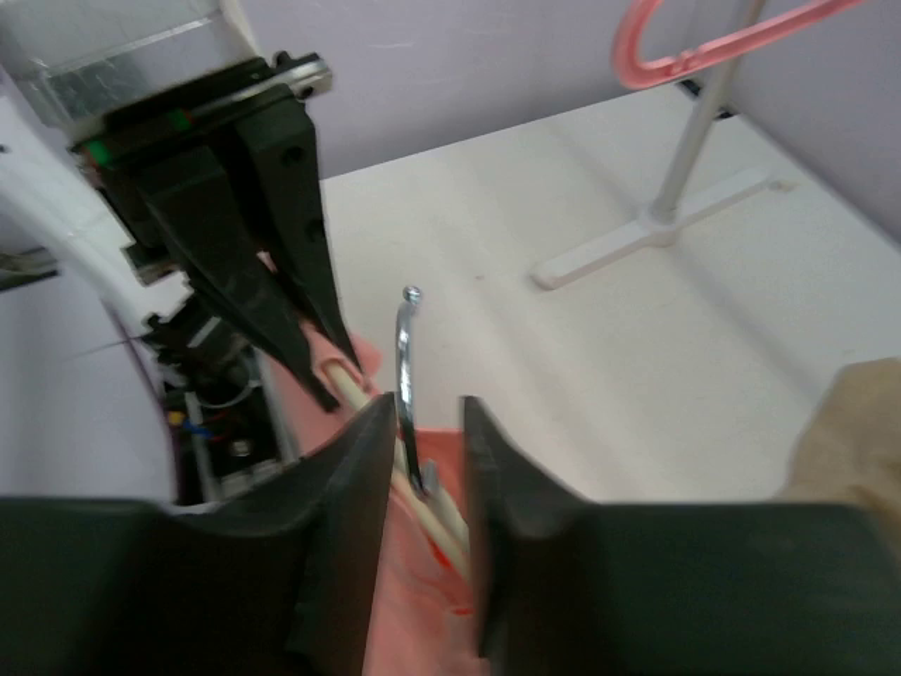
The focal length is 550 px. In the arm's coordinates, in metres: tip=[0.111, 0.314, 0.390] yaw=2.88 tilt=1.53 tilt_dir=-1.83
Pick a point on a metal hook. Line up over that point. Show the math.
Metal hook: at (424, 486)
Going straight down, the gripper lands at: (436, 482)
Gap right in the image: about -0.005 m
Gap up in the image: about -0.001 m
Image right, in the arm's axes = (cos(yaw), sin(yaw)) = (cos(2.88), sin(2.88)) = (-0.966, 0.259)
Image up, in the arm's axes = (-sin(yaw), cos(yaw)) = (-0.259, -0.966)
Move = gap right * image right + gap up * image up = -0.005 * (-0.966, 0.259) + (-0.001) * (-0.259, -0.966) = (0.005, 0.000) m
New position = tip + move = (0.111, 0.314) + (0.005, 0.000) = (0.116, 0.314) m
Length of the move = sqrt(0.005^2 + 0.000^2) = 0.005 m
Lined up already (within 0.02 m)? 0.005 < 0.02, so yes
